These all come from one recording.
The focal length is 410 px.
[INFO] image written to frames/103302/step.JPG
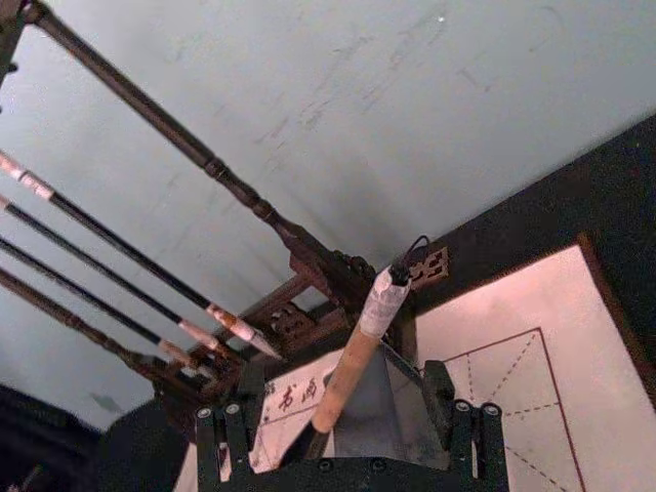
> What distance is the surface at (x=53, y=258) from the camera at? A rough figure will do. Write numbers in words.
fifty-three centimetres
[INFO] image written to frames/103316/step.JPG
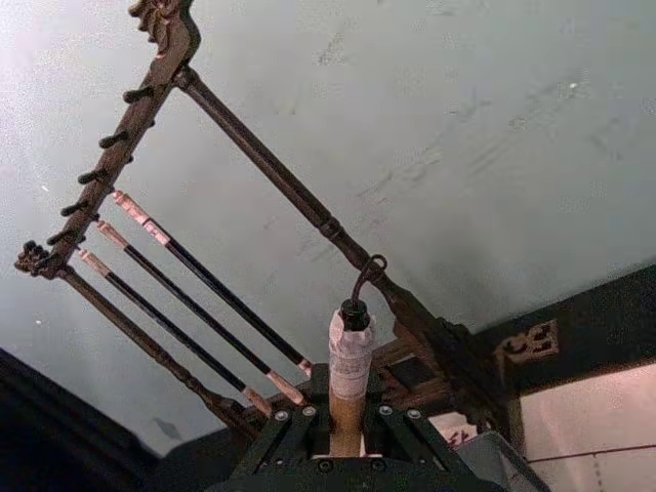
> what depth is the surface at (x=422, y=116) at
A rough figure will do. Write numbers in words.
thirty-one centimetres
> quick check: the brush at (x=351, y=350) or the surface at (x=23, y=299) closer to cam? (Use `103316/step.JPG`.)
the brush at (x=351, y=350)
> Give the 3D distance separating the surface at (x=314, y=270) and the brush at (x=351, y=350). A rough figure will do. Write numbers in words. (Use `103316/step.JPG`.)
thirty-one centimetres
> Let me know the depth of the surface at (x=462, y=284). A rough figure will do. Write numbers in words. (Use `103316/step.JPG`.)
thirty-nine centimetres
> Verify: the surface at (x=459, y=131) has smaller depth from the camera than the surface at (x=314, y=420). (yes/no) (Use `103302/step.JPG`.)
no
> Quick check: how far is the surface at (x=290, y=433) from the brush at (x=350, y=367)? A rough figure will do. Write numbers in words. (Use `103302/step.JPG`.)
twenty-one centimetres
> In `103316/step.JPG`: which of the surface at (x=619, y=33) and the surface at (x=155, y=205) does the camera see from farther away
the surface at (x=155, y=205)
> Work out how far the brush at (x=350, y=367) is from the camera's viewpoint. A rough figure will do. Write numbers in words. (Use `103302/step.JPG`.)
twenty centimetres
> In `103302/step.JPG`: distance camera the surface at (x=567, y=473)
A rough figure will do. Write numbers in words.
nineteen centimetres
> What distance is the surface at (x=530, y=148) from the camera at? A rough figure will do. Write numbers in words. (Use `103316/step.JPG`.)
thirty centimetres
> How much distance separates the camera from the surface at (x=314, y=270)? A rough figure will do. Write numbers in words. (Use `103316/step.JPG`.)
forty-four centimetres
